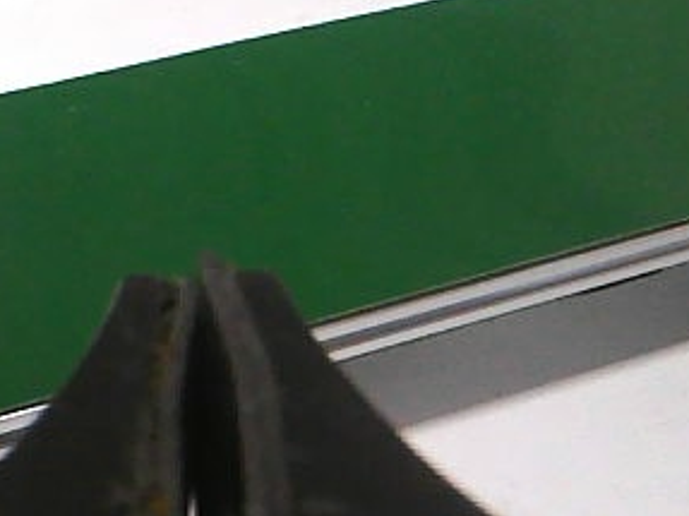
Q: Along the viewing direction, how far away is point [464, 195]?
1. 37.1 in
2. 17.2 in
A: 2
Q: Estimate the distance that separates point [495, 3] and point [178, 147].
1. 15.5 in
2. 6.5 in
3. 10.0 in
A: 2
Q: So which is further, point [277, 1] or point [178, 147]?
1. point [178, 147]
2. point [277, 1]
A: 2
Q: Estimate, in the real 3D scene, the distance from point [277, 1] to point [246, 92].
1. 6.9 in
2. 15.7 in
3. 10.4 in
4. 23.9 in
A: 1
